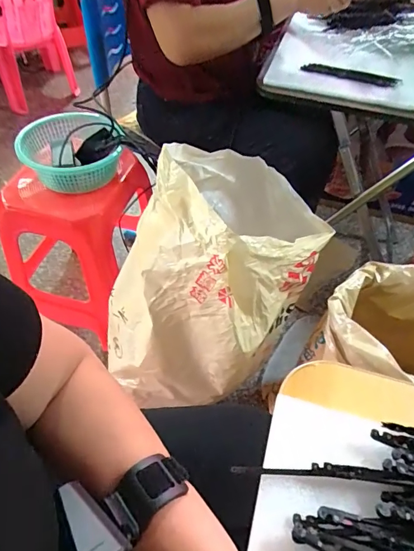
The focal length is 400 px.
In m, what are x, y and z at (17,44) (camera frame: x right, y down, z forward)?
(-1.005, -1.225, 2.115)

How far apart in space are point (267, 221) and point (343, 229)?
87.9cm

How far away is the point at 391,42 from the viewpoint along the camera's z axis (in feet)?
3.05

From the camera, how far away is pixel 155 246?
2.276 feet

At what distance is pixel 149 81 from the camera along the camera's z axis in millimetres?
1106

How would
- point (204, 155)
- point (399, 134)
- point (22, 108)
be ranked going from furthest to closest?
point (22, 108)
point (399, 134)
point (204, 155)

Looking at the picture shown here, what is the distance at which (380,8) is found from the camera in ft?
3.74

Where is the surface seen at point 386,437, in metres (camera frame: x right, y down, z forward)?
(0.143, 0.129, 0.318)

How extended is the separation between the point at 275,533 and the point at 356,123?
1.10m

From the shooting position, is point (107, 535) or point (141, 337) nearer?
point (107, 535)

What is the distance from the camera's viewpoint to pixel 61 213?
89.3 cm

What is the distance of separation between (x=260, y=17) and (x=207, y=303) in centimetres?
58.9

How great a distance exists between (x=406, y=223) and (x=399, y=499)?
1.49m

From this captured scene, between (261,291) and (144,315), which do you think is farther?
(144,315)

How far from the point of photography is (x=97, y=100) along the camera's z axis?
94.2cm

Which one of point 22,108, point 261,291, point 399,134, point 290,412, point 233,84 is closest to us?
point 290,412

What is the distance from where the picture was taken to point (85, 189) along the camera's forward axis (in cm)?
94.3

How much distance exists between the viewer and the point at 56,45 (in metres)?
2.21

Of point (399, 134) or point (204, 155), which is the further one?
point (399, 134)

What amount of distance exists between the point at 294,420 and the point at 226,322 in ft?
1.15

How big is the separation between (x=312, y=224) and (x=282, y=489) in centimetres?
59.2

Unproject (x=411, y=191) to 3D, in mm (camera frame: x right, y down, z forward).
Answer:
(774, -317, 1513)

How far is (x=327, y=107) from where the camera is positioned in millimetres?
824
